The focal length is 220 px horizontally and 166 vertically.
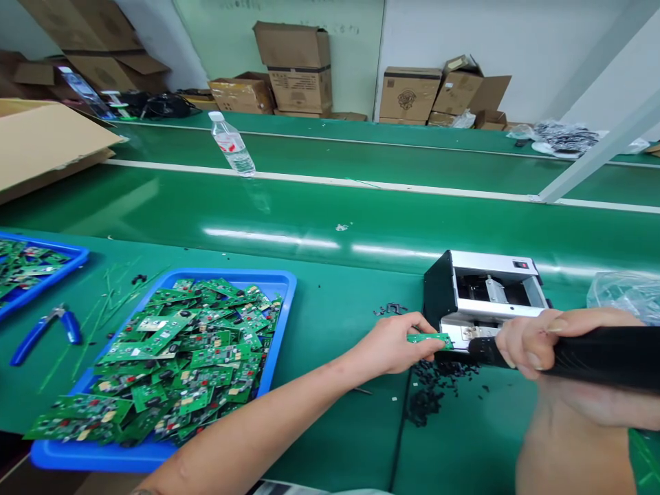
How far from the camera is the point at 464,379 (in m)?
0.321

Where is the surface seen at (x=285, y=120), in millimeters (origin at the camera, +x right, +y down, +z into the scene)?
(-235, -915, 1204)

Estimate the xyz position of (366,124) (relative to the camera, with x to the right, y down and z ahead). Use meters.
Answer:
(0.194, -0.867, 1.126)

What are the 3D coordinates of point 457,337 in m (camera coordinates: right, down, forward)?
(0.186, 0.174, 0.295)

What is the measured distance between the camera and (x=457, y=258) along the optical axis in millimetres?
308

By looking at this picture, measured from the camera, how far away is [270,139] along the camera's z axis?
1.163 metres

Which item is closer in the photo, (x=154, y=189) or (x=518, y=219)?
(x=518, y=219)

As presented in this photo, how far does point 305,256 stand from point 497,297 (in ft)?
1.263

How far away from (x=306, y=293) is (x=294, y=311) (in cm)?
5.0

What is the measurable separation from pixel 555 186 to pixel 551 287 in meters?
0.427

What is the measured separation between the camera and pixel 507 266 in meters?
0.290

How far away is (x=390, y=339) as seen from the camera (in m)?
0.260

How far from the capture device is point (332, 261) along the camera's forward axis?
0.501 meters

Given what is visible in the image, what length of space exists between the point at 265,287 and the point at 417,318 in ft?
0.987

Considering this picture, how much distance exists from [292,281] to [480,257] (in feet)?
1.092

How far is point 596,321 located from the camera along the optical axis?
0.360 ft

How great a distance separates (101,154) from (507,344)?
4.302ft

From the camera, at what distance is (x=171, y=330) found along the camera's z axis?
0.358 meters

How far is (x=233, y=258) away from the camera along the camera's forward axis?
20.54 inches
